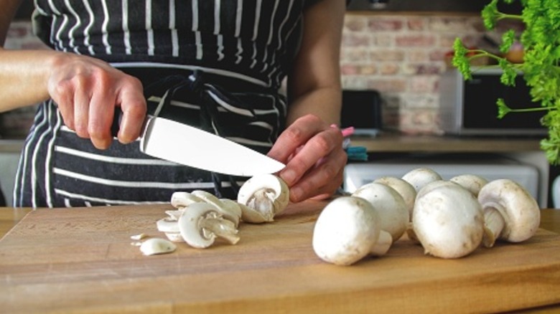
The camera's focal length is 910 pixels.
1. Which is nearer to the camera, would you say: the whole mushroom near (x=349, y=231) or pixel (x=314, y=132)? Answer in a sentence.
Between the whole mushroom near (x=349, y=231) and pixel (x=314, y=132), the lens is nearest to the whole mushroom near (x=349, y=231).
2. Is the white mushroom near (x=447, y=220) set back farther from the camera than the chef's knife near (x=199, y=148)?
No
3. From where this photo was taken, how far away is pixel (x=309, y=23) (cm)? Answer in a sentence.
Relative to the camera, pixel (x=309, y=23) sits at a depth of 120.5 centimeters.
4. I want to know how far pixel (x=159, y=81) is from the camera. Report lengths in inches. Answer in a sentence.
Seen from the camera, pixel (x=159, y=81) lies at a depth of 39.2 inches.
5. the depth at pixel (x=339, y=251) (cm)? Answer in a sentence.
Pixel (x=339, y=251) has a depth from the camera of 71.5 centimeters.
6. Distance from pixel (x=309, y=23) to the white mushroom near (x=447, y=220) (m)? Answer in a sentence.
As the crow flies, the white mushroom near (x=447, y=220) to pixel (x=309, y=23) is 0.538 meters.
